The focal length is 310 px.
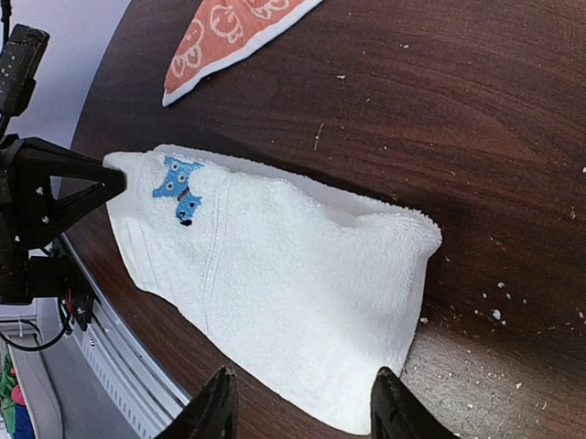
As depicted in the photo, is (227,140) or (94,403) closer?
(227,140)

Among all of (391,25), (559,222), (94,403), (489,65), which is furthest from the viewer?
(94,403)

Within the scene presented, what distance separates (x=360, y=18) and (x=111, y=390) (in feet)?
1.573

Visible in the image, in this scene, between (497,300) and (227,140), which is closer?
(497,300)

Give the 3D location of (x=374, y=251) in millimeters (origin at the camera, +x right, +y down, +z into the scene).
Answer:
(36, 16, 142)

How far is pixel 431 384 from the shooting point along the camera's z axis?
0.145 meters

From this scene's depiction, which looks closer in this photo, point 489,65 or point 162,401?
point 489,65

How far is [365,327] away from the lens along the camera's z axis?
5.85 inches

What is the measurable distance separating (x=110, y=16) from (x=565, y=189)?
2.182ft

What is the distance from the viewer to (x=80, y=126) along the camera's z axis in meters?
0.438

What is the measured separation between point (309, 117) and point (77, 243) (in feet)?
1.320

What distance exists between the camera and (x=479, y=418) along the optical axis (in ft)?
0.418

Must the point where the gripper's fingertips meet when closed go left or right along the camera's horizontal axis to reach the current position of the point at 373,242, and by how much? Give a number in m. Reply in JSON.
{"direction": "right", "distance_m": 0.033}

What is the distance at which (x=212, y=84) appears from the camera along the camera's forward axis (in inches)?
10.05

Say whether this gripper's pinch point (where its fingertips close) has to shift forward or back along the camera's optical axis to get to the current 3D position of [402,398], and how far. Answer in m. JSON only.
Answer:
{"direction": "back", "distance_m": 0.023}

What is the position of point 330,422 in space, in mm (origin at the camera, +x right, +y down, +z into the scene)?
(20, 126, 162)

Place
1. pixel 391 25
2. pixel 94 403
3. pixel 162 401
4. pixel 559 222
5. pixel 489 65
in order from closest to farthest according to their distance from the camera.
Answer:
1. pixel 559 222
2. pixel 489 65
3. pixel 391 25
4. pixel 162 401
5. pixel 94 403

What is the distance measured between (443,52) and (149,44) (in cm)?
36.2

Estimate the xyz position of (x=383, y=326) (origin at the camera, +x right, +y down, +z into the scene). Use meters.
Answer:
(0.043, 0.054, 0.145)

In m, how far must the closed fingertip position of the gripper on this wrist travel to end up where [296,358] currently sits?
0.087

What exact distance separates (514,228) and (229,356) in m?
0.198

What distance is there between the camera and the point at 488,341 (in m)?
0.133

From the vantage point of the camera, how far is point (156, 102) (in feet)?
0.991

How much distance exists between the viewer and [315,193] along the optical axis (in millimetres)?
183

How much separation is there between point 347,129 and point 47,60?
563 millimetres

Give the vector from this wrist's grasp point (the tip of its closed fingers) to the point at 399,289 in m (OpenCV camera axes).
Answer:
(0.047, -0.020, 0.048)

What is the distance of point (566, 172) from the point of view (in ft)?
0.390
